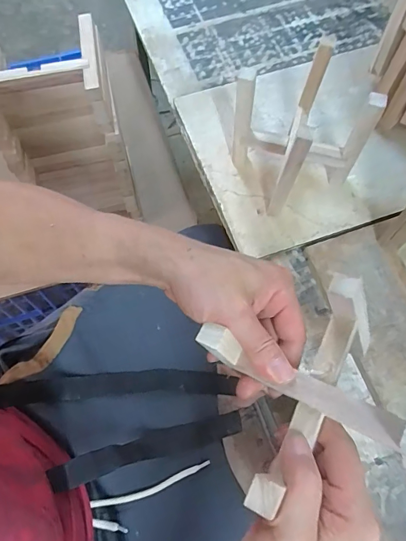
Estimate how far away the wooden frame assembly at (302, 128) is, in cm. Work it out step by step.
Opposite edges: (236, 167), (386, 94)
Real span: about 20.7 cm
Apparent span = sqrt((386 - 236)^2 + (167 - 94)^2) = 167 px
Focal length: about 410 px
Distance from the camera = focal length * real span / apparent span = 410 * 20.7 / 167 = 50.8 cm
